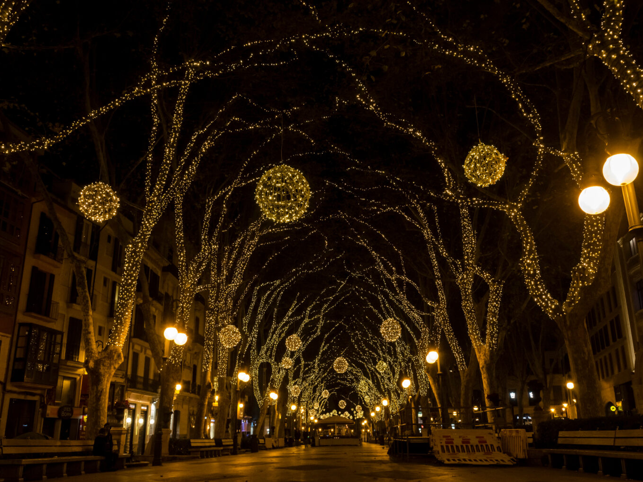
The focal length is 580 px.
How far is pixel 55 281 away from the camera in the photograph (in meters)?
27.8

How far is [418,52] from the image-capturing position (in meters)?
14.1

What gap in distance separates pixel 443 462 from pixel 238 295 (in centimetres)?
1650

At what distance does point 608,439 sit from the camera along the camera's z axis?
1032 centimetres

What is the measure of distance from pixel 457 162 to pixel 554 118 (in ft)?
10.5

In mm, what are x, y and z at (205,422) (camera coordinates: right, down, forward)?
(-5386, 8460, 26821)

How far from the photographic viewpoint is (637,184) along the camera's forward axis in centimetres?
2017

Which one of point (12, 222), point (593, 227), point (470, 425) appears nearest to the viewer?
point (593, 227)

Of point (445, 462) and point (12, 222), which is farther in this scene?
point (12, 222)

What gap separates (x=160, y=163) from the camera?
21.5 metres

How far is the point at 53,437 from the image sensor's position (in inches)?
1044

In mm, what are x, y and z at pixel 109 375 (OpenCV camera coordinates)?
(-5930, 3750, 16153)

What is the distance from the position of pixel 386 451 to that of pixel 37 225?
1950 cm

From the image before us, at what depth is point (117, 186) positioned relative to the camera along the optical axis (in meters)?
19.3

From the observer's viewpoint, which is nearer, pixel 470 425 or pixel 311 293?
pixel 470 425

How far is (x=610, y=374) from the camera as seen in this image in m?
45.1

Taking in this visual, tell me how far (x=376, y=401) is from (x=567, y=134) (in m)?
63.8

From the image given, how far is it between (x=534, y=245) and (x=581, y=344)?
2.73 m

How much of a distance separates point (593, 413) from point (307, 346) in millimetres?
51481

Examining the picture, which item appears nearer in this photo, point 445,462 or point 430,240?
point 445,462

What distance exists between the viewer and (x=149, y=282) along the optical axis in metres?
39.1

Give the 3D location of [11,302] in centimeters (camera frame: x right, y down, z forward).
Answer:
(-1308, 260, 2443)

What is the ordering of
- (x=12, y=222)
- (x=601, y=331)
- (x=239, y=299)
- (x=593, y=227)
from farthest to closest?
(x=601, y=331), (x=239, y=299), (x=12, y=222), (x=593, y=227)
